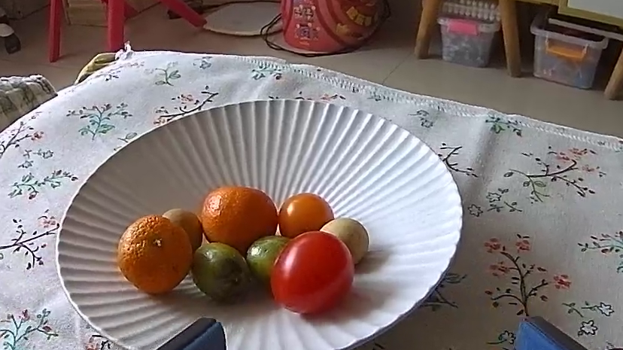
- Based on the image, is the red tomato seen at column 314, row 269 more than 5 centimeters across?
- nope
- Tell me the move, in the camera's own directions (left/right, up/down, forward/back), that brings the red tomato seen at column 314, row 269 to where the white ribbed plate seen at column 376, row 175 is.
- right 2.7 centimeters, up 4.3 centimeters, forward 8.7 centimeters
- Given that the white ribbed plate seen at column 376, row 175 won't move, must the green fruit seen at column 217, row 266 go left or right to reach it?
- right
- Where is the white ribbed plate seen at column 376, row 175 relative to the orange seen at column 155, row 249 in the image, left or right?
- right
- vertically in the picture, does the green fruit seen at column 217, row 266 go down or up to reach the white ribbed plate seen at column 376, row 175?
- up
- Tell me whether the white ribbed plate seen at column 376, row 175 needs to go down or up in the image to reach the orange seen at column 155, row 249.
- down
